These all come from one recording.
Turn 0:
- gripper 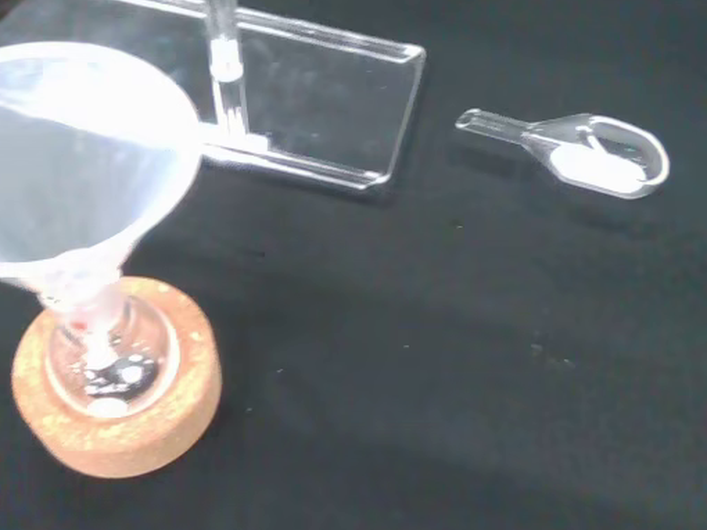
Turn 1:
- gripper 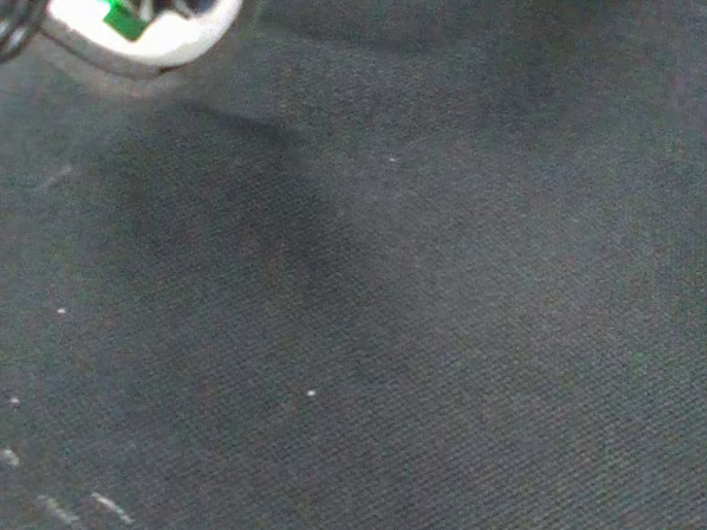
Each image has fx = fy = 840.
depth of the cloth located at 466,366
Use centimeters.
12.0 cm

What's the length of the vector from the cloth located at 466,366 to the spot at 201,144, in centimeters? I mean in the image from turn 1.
5.3 cm

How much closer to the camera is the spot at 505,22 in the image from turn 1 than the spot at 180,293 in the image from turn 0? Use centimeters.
21.4 cm

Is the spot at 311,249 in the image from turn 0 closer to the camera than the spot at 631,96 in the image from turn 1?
No

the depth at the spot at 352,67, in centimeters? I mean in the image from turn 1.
14.1 cm

